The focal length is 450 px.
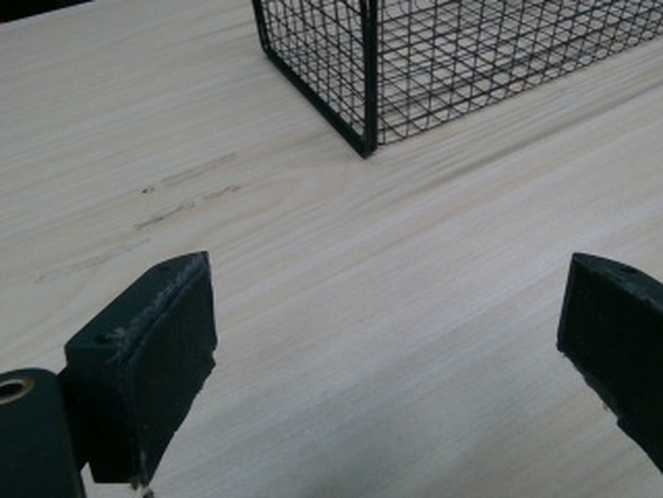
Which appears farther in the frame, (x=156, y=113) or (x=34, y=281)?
(x=156, y=113)

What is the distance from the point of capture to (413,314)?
175mm

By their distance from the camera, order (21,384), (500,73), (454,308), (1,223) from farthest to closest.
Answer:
(500,73)
(1,223)
(454,308)
(21,384)

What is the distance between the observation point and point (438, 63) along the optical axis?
286 mm

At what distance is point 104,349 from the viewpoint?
0.216 ft

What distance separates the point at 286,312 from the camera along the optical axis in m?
0.183

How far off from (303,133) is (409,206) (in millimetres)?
84

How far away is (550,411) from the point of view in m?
0.145

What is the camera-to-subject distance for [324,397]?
0.520 feet

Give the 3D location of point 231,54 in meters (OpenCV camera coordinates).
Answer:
(-0.073, -0.141, 0.330)

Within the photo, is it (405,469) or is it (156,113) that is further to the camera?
(156,113)

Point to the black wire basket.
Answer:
[365,71]

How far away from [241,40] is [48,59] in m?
0.155

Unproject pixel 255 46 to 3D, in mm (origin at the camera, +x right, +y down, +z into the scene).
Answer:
(-56, -149, 334)

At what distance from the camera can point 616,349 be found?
8.2cm

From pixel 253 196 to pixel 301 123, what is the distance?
6.3 centimetres

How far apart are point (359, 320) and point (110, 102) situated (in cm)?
24.0

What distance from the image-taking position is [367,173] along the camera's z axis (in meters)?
0.231
